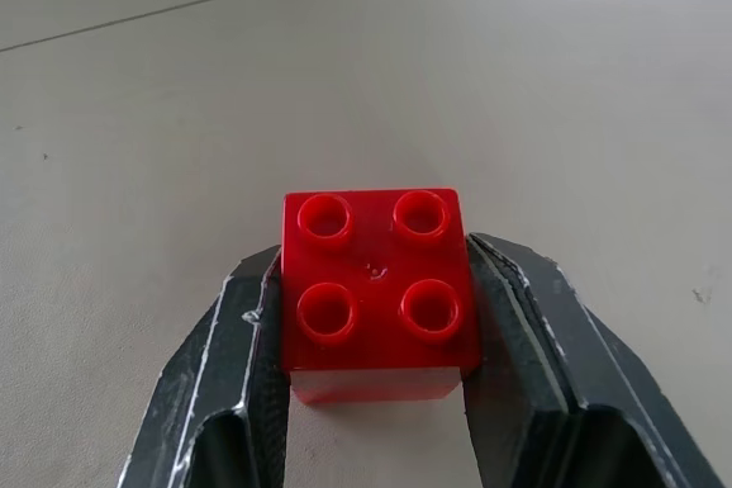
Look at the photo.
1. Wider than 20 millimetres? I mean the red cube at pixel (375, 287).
Yes.
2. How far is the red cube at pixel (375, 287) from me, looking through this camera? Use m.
I'd estimate 0.079 metres.
